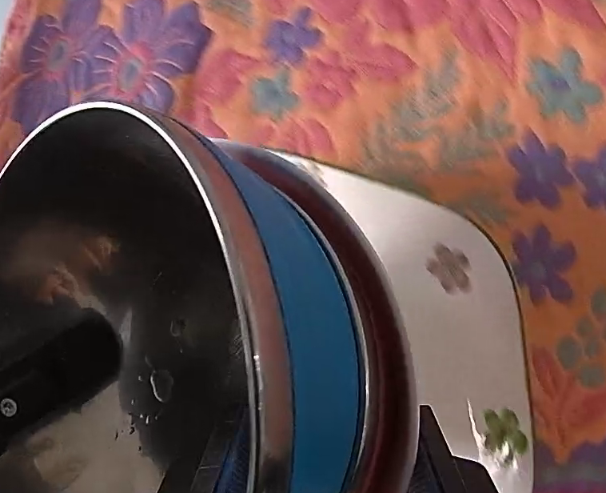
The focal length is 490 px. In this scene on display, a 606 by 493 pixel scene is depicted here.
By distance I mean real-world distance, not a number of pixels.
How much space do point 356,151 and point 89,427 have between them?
6.16 inches

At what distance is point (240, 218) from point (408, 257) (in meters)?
0.098

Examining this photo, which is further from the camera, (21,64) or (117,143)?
(21,64)

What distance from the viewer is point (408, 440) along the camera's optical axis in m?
0.089

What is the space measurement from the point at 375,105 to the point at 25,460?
0.647 ft

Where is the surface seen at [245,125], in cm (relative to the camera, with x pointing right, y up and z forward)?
(-2.9, 6.1, 24.3)

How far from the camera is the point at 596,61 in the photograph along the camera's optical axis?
17.9cm

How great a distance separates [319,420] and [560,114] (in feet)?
0.566

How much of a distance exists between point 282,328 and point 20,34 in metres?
0.405

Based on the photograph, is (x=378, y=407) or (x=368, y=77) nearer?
(x=378, y=407)

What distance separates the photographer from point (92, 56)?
0.298m

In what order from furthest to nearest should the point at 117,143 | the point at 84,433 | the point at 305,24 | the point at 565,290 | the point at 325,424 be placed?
the point at 305,24 → the point at 565,290 → the point at 84,433 → the point at 117,143 → the point at 325,424

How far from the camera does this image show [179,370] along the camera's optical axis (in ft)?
0.444

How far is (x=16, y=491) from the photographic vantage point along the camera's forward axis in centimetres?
11.5

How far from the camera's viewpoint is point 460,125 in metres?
0.201

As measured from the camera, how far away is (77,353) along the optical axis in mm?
130

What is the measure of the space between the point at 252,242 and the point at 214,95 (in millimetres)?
195

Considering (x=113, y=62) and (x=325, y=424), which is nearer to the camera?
(x=325, y=424)

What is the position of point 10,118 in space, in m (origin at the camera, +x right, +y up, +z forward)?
(-0.226, 0.104, 0.328)

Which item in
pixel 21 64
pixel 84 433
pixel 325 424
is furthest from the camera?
pixel 21 64

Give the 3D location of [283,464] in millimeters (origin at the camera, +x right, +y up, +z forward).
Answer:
(-3, -33, 70)

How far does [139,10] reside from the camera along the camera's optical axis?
0.936 feet

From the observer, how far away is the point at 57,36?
0.321m
